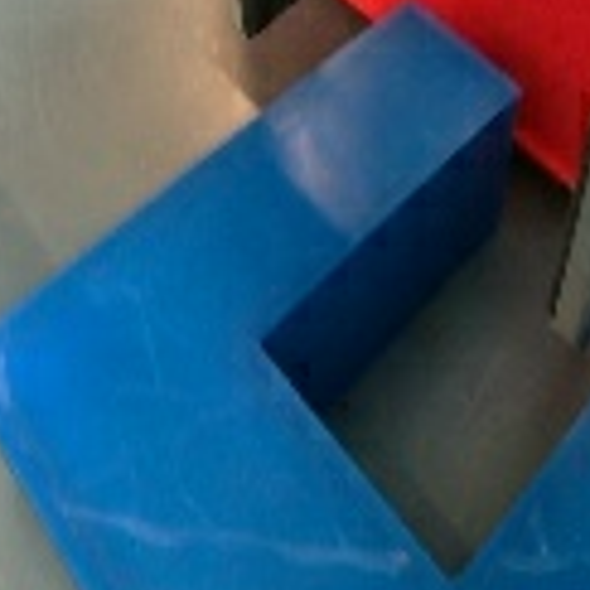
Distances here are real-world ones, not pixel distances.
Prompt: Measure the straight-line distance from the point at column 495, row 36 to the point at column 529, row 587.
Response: Roughly 3.9 inches in a straight line.

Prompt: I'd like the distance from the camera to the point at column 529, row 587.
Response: Estimated at 3.8 inches.

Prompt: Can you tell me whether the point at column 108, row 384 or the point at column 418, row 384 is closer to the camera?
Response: That's the point at column 108, row 384.

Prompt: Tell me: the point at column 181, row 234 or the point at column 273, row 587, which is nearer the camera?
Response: The point at column 273, row 587 is nearer the lens.

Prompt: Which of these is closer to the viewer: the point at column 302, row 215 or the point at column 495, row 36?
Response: The point at column 302, row 215.

